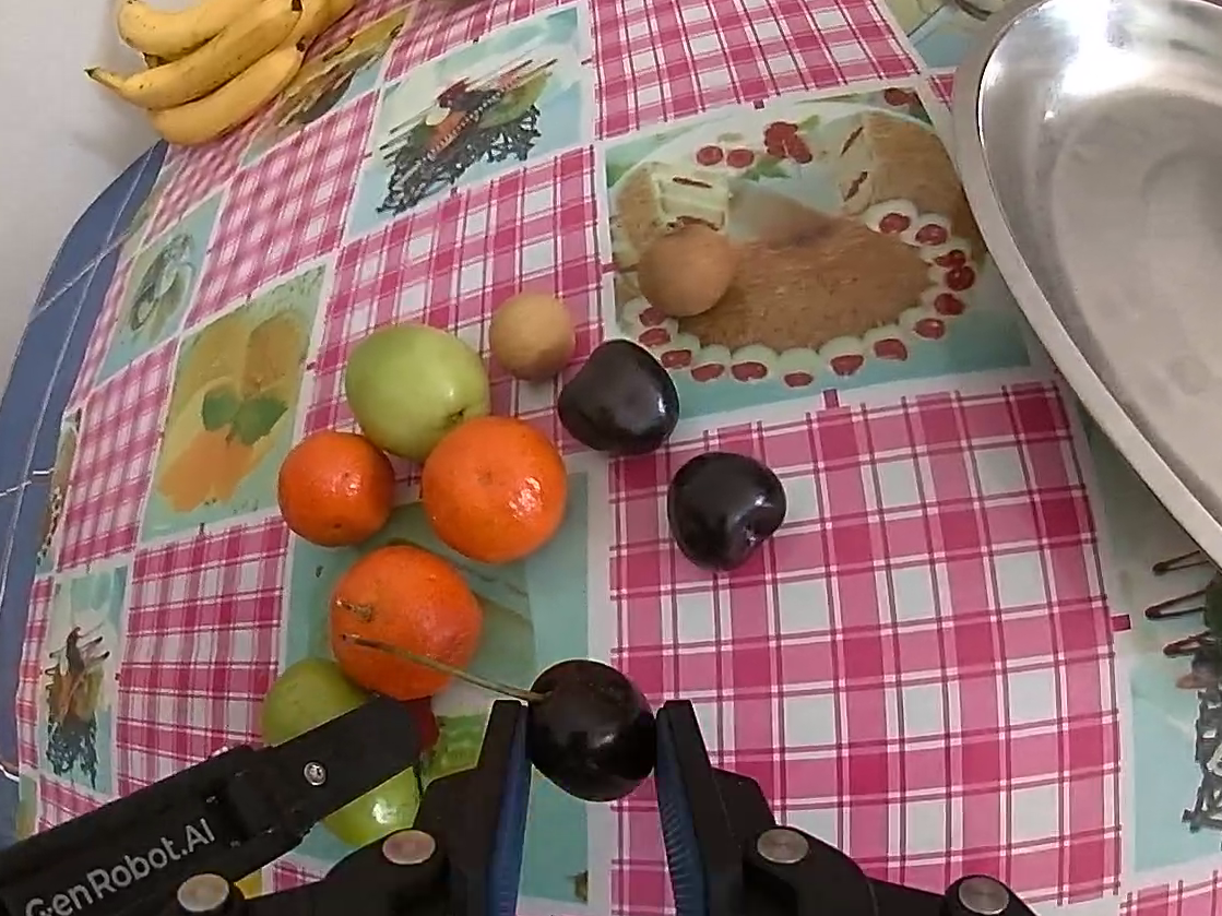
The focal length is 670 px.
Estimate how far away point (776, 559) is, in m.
0.155
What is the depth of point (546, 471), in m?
0.162
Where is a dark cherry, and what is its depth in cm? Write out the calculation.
Position in the image: (592, 728)
Edge pixels: (589, 661), (593, 802)
Apparent size = sqrt((593 - 589)**2 + (802 - 661)**2) = 141 px
Actual size ~ 2.5 cm
Distance from the camera = focal length * actual size / apparent size = 670 * 2.5 / 141 = 11.9 cm
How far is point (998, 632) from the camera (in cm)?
12.8
